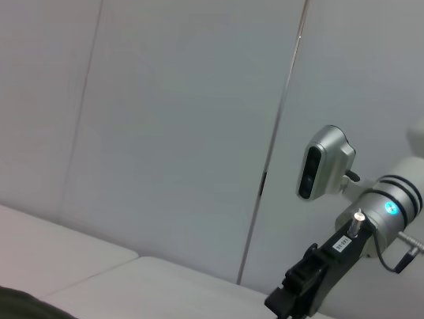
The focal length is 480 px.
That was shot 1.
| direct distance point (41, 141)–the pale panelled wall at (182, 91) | 29.6 centimeters |
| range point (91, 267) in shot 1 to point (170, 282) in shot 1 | 12.2 centimeters |
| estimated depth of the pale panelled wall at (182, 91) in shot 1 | 82.5 centimeters |
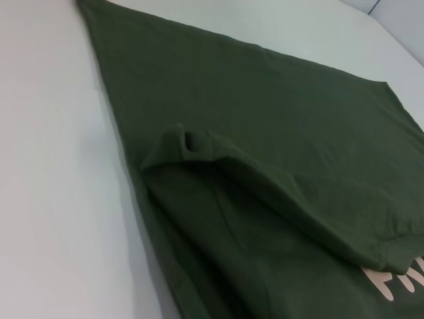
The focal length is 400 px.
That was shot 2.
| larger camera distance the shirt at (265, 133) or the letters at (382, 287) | the shirt |
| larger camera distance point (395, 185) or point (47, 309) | point (395, 185) |
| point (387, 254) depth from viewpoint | 33.9 centimeters |
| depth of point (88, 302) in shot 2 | 20.0 centimeters |
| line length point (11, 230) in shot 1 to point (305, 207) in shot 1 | 48.7 centimeters |
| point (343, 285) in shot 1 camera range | 75.1 centimeters |
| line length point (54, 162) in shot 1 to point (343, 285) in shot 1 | 55.7 centimeters |
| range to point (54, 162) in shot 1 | 90.6 centimeters |
